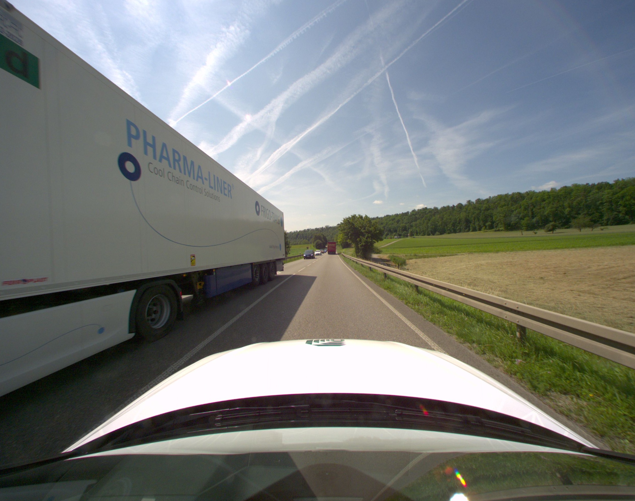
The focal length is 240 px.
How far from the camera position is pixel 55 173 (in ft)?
9.09

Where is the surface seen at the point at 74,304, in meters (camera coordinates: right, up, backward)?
(-3.01, -0.67, -2.89)

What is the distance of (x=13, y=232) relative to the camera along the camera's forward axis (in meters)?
2.38

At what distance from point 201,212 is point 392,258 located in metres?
58.1

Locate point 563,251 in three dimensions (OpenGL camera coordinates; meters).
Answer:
(68.46, -0.59, -67.34)

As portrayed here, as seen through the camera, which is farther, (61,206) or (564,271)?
(564,271)

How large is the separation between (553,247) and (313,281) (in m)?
100

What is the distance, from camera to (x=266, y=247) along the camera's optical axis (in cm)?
1116

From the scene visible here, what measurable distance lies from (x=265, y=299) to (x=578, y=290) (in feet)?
87.6

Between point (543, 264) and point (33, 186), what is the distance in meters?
53.6

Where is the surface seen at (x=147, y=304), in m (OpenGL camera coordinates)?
(-2.94, -0.92, -4.01)

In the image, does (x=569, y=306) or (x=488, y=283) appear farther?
(x=488, y=283)

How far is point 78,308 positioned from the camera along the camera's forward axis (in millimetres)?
2926

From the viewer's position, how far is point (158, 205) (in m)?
4.32

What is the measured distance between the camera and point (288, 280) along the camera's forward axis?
11.9 metres

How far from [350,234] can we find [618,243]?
302 ft

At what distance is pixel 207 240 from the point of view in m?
5.89

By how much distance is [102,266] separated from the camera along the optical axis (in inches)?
126

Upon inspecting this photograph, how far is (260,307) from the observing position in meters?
6.35

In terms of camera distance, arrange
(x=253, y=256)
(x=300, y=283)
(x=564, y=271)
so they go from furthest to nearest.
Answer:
(x=564, y=271)
(x=300, y=283)
(x=253, y=256)

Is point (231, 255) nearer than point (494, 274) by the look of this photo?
Yes

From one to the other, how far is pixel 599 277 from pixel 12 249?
125 feet

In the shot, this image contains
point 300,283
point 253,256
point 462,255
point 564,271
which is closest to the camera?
point 253,256
